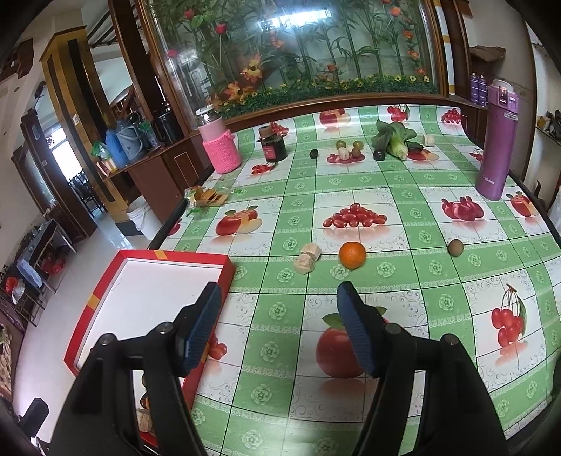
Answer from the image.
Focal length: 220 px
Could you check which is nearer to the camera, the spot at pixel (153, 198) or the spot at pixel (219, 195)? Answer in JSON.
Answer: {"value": "spot at pixel (219, 195)"}
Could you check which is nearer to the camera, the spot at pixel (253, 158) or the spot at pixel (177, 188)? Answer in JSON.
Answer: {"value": "spot at pixel (253, 158)"}
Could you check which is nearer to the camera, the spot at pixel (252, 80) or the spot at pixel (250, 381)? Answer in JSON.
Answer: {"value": "spot at pixel (250, 381)"}
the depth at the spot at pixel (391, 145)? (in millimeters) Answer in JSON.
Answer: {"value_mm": 399}
